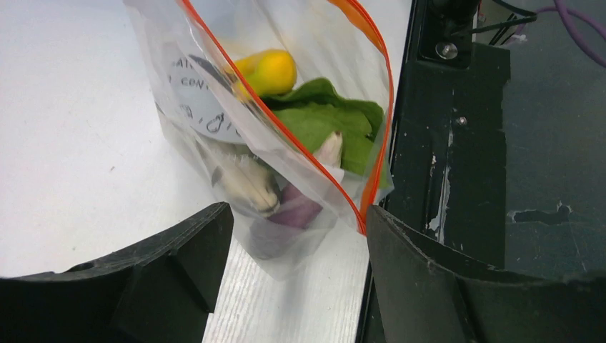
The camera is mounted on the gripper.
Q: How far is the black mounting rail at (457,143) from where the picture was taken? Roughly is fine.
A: about 38 centimeters
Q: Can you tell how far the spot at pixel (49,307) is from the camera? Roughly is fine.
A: about 5 centimeters
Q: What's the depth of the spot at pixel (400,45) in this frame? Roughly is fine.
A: about 43 centimeters
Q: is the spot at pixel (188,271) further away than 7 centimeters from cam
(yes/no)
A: yes
